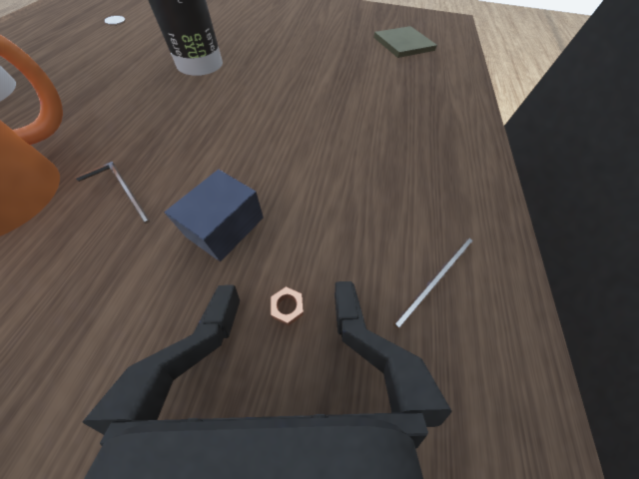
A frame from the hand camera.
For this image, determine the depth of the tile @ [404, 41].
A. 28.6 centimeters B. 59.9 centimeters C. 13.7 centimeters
A
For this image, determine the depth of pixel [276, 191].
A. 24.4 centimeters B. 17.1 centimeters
B
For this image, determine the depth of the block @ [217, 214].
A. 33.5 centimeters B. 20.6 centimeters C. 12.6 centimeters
C
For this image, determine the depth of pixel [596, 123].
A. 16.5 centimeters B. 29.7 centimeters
B
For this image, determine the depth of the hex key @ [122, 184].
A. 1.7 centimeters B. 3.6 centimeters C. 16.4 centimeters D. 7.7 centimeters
C
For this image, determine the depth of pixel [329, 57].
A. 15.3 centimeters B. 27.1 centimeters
B
